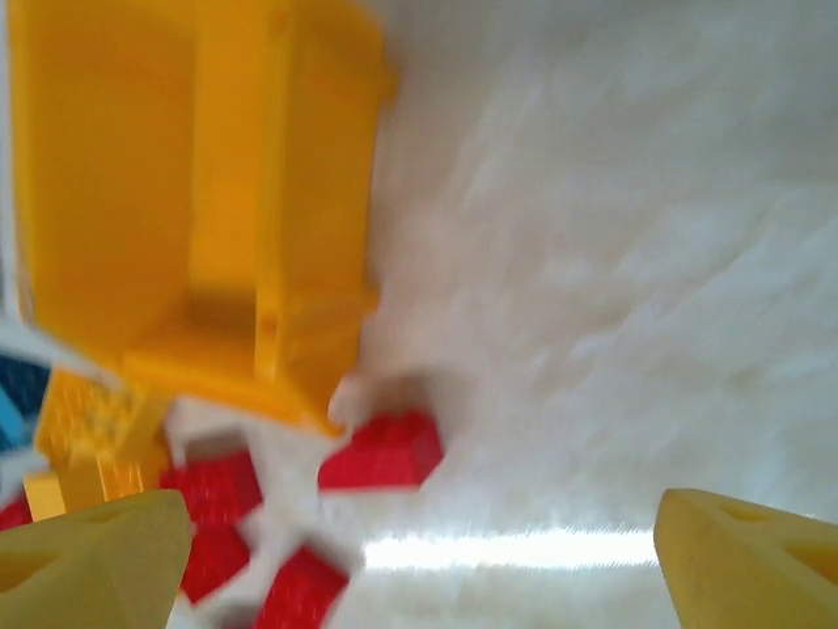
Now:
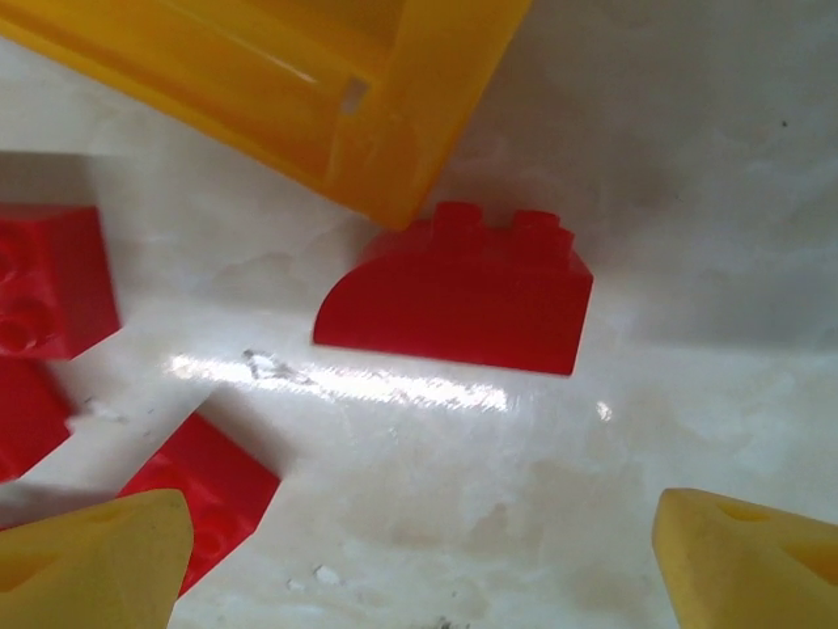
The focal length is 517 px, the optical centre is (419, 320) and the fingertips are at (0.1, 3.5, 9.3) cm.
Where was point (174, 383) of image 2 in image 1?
[291, 529]
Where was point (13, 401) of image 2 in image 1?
[222, 548]
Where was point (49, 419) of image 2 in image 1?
[238, 557]
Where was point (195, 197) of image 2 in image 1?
[283, 436]
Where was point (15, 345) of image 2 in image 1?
[219, 519]
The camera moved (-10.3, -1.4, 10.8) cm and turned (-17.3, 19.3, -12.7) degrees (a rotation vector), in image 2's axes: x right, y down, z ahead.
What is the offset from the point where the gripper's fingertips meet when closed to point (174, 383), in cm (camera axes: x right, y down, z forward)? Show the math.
Match in image 1: (291, 529)
Lens distortion: small
Without the rotation = (291, 529) rotated by (17.3, -19.3, 12.7) degrees = (66, 326)
Shift in x = 66 - 174 = -108 px
Pixels from centre = 66 - 419 = -353 px
Depth = (focal length · move right - pixels from centre · move ahead) / shift = (517 · (-10.3) - (-353) · 10.8) / (-108) = (-5325.1 - (-3812.4)) / (-108) = -1512.7 / (-108) = 14.0 cm
Right of the camera = (x - centre x) · depth / focal length = (174 - 419) · 14.0 / 517 = -6.6 cm
Down from the camera = (y - centre y) · depth / focal length = (383 - 320) · 14.0 / 517 = 1.7 cm
Offset = (right, down, depth) - fingertips = (-6.6, 1.7, 14.0) - (0.1, 3.5, 9.3) = (-6.7, -1.8, 4.7) cm
Would the fingertips close on that exact spot? no
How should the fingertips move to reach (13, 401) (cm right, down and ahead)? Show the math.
Match in image 1: (222, 548)
Lens distortion: small
Without the rotation = (222, 548) rotated by (17.3, -19.3, 12.7) degrees = (-27, 334)
Shift in y = 334 - 401 = -67 px
Pixels from centre = 334 - 320 = 14 px
Depth = (focal length · move down - pixels from centre · move ahead) / shift = (517 · (-1.4) - 14 · 10.8) / (-67) = (-723.8 - 151.2) / (-67) = -875 / (-67) = 13.1 cm
Right of the camera = (x - centre x) · depth / focal length = (13 - 419) · 13.1 / 517 = -10.3 cm
Down from the camera = (y - centre y) · depth / focal length = (401 - 320) · 13.1 / 517 = 2.1 cm
Offset = (right, down, depth) - fingertips = (-10.3, 2.1, 13.1) - (0.1, 3.5, 9.3) = (-10.4, -1.4, 3.8) cm
Would the fingertips close on that exact spot? no
